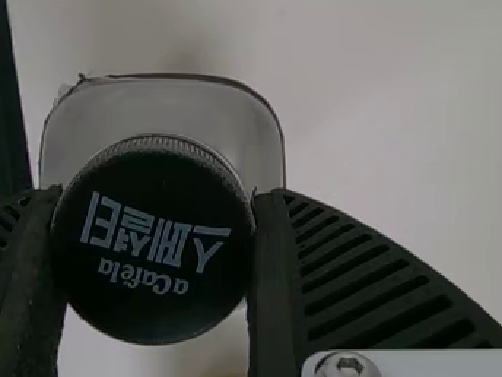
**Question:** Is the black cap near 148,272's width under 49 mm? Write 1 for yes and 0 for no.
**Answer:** 1

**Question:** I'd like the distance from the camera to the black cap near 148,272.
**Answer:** 4.2 in

